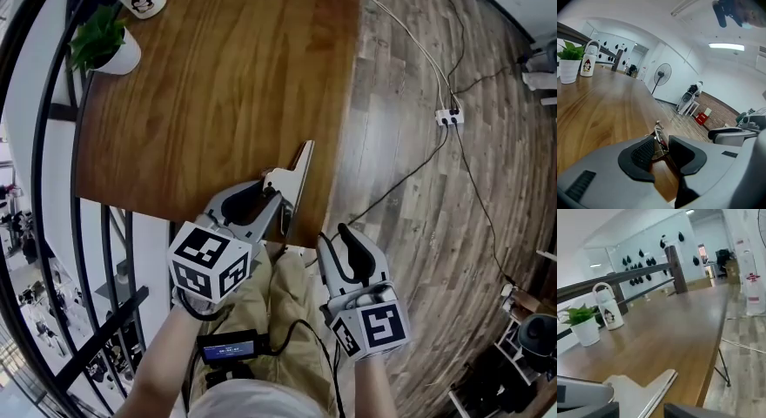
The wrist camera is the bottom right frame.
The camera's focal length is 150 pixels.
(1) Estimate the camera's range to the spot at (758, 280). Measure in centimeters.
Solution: 207
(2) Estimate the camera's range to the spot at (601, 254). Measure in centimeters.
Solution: 456
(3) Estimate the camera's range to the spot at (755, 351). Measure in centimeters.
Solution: 136
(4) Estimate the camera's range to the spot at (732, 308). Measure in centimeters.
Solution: 271
